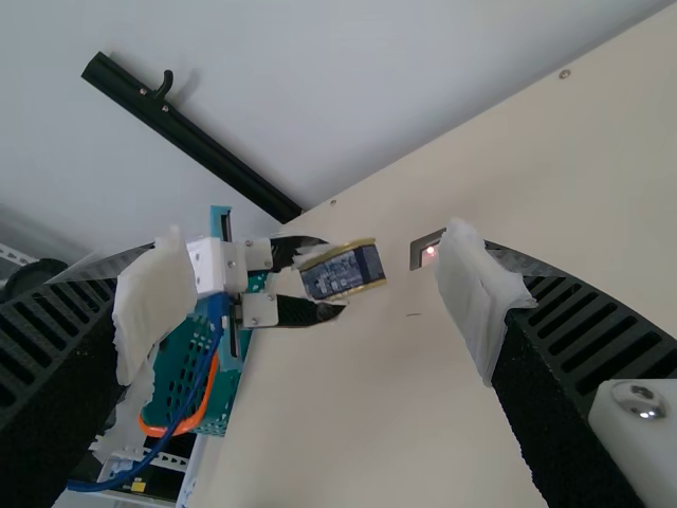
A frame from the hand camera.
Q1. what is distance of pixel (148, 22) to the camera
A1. Roughly 66.2 cm

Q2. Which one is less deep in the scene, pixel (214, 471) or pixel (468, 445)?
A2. Pixel (468, 445)

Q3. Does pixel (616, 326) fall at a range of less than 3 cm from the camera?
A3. Nope

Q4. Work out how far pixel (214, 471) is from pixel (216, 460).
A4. Roughly 1.6 cm

